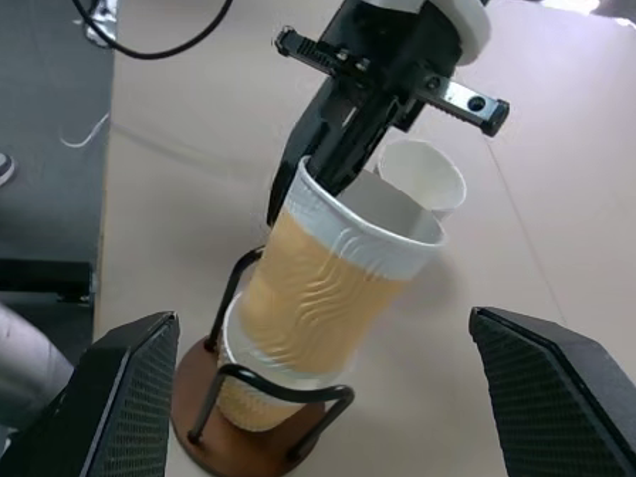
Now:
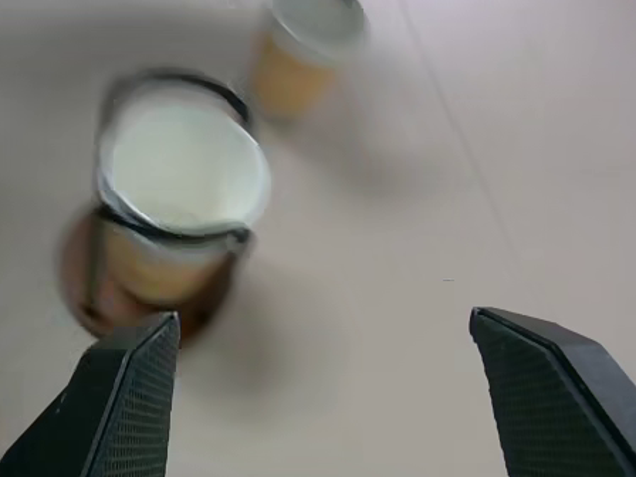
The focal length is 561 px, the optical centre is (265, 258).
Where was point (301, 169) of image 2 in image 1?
[394, 318]
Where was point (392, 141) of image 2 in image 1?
[483, 296]
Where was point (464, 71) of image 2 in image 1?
[557, 231]
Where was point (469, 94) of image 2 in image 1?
[561, 254]
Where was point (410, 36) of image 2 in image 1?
[505, 196]
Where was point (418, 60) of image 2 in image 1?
[511, 219]
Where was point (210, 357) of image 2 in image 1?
out of view
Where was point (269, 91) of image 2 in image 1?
hidden
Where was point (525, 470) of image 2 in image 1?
on the gripper
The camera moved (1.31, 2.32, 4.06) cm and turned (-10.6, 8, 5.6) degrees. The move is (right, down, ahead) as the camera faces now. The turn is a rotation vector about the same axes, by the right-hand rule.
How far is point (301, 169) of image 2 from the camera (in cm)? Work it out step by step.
In image 1: (394, 318)
Lens distortion: small
Corrected for the turn = (394, 318) rotated by (10.6, -8, -5.6) degrees = (313, 205)
Shift in y = 205 − 169 = 36 px
Pixels from centre = 205 − 258 = -53 px
Depth = (focal length × move down − pixels from centre × move ahead) / shift = (561 × 2.32 − (-53) × 4.06) / 36 = (1301.52 − (-215.18)) / 36 = 1516.7 / 36 = 42.1 cm
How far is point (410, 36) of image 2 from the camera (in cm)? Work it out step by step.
In image 1: (505, 196)
Lens distortion: small
Corrected for the turn = (505, 196) rotated by (10.6, -8, -5.6) degrees = (413, 74)
Shift in y = 74 − 36 = 38 px
Pixels from centre = 74 − 258 = -184 px
Depth = (focal length × move down − pixels from centre × move ahead) / shift = (561 × 2.32 − (-184) × 4.06) / 38 = (1301.52 − (-747.04)) / 38 = 2048.56 / 38 = 53.9 cm
